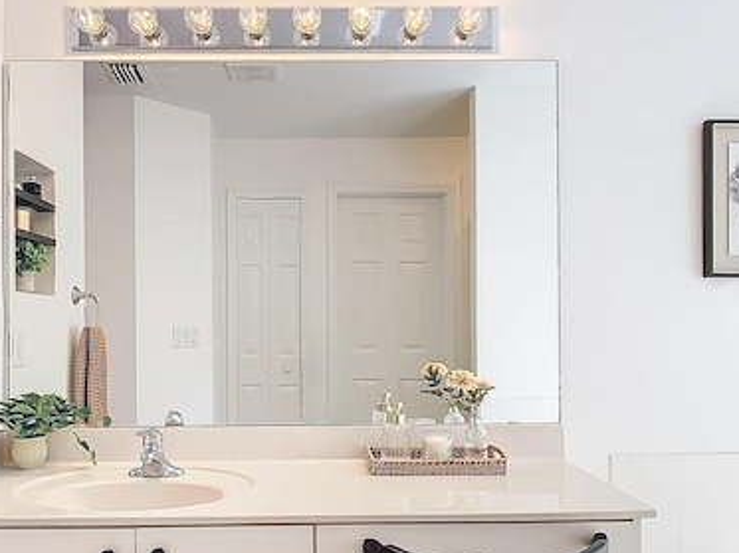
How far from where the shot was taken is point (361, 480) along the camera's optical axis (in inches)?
71.9

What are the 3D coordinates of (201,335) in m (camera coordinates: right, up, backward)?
(-0.45, -0.16, -2.02)

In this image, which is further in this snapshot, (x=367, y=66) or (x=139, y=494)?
(x=367, y=66)

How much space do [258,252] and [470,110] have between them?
0.69 m

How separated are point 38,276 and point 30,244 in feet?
0.28

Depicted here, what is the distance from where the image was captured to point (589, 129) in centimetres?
219

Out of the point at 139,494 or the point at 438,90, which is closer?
the point at 139,494

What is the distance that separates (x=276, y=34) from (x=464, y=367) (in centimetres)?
103

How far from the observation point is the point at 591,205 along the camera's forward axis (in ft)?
7.15

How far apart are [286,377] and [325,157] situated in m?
0.60

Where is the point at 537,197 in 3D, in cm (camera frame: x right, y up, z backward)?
(45, 21, -215)

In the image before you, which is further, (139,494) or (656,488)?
(656,488)

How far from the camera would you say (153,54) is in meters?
2.07

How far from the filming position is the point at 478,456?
1.96 metres

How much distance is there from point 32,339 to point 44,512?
0.65 m

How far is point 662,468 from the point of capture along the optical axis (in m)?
2.17

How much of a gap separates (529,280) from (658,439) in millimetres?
577

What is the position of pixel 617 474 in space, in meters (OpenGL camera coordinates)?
(0.68, -0.55, -2.15)

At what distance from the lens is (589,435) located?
2151 mm

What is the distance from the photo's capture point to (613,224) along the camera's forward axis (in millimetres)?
2184

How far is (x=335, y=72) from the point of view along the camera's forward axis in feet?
6.90
